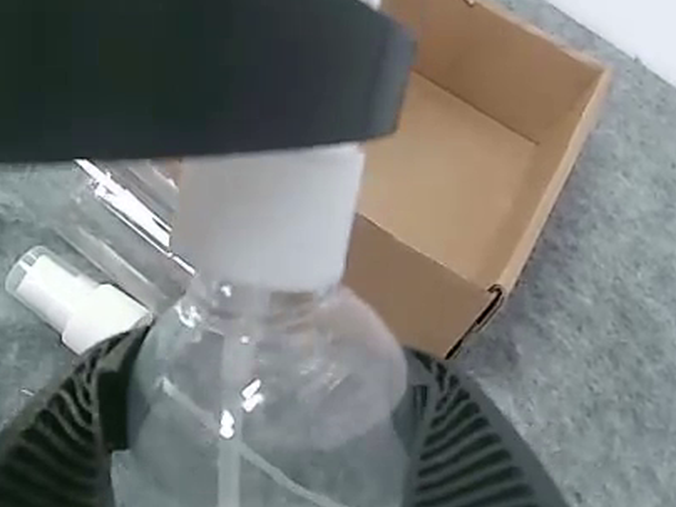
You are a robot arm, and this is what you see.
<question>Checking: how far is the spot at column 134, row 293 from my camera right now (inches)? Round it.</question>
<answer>10 inches.</answer>
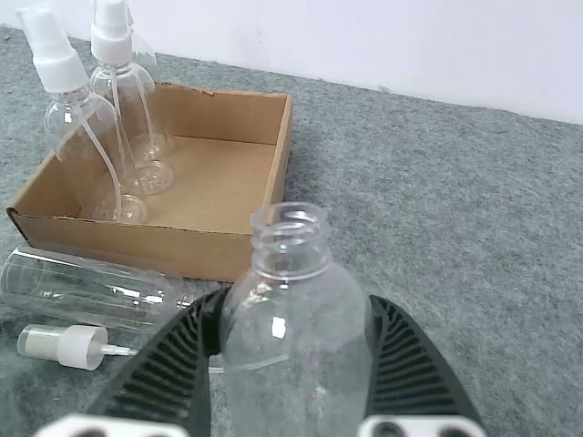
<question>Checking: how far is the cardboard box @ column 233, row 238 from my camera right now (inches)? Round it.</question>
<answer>9 inches.</answer>
